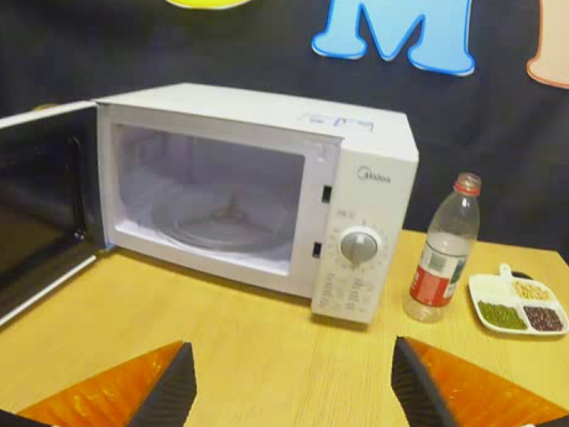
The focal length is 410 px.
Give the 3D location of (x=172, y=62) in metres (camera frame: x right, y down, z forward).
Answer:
(-0.256, -0.382, 0.816)

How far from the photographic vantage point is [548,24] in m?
0.645

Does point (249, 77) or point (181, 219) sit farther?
point (249, 77)

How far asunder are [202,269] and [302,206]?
0.186 meters

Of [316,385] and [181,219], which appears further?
[181,219]

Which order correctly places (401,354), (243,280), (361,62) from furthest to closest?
(361,62) > (243,280) > (401,354)

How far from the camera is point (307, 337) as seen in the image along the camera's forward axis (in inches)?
17.97

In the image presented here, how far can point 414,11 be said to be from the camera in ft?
2.283

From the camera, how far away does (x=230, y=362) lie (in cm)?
39.9

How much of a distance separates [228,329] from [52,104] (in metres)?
0.850

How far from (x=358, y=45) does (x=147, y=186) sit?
1.725ft

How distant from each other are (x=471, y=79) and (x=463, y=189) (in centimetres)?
44.5

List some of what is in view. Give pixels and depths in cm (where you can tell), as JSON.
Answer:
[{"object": "white microwave", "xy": [354, 162], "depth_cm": 38.9}, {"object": "small compartment dish", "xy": [517, 305], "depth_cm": 52.2}, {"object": "water bottle", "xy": [447, 249]}]

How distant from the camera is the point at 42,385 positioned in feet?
1.008

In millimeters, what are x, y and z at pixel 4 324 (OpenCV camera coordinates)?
(-331, 158, 371)

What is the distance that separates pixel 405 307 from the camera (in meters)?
0.524

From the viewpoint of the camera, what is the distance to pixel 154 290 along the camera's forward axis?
0.502 m

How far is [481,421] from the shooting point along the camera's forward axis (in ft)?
0.289
